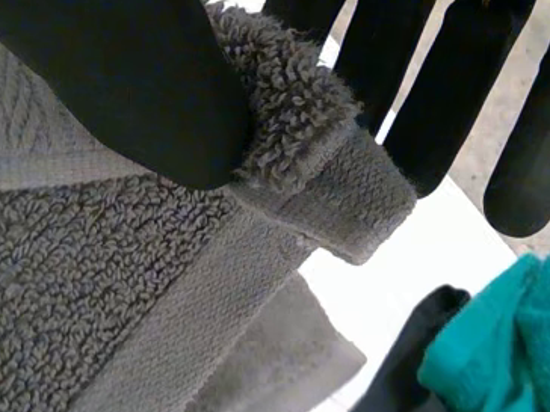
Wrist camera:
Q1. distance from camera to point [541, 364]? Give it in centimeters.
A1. 23.5cm

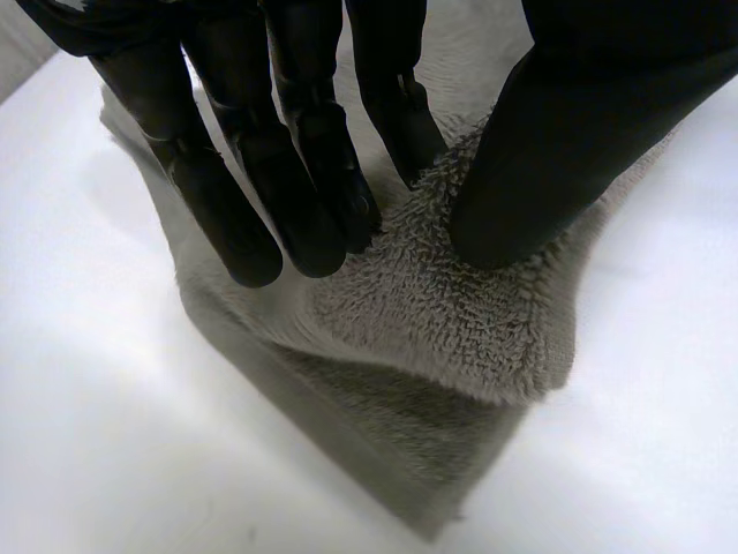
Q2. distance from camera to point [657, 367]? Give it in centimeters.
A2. 16.5cm

